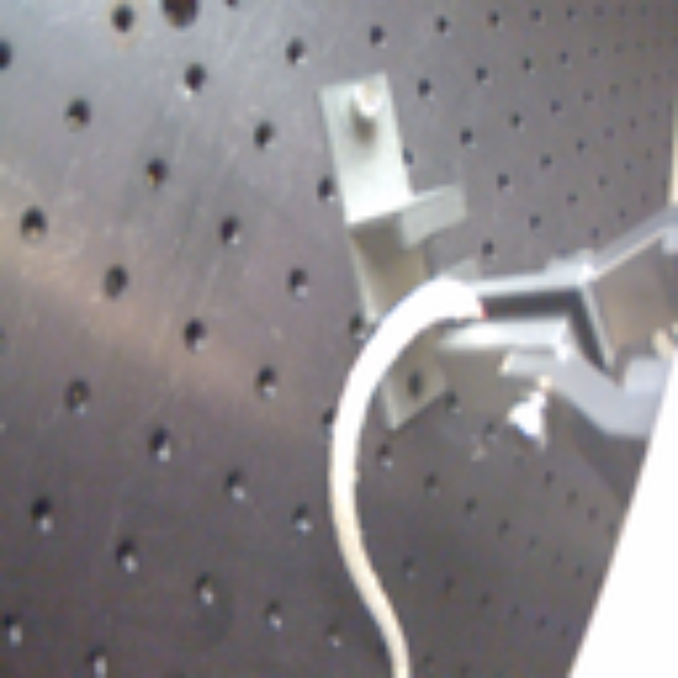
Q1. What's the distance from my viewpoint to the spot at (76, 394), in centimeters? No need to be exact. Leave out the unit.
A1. 13

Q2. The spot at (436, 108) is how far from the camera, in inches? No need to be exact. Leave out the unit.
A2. 8

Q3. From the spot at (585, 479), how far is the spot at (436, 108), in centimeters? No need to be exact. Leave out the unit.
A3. 16

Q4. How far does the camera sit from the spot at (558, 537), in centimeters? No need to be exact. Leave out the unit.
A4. 24

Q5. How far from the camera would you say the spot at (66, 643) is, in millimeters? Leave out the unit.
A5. 122

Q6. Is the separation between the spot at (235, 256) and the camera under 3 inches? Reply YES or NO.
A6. NO

